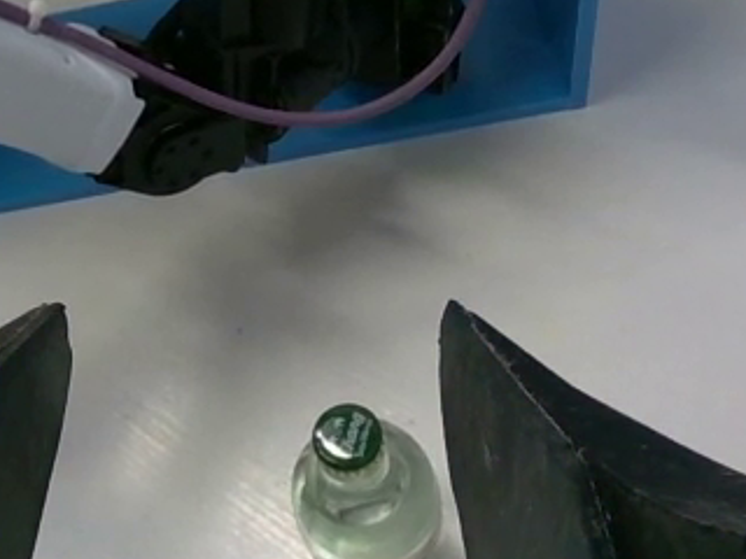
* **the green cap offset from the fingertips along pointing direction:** 3 inches
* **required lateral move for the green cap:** Right
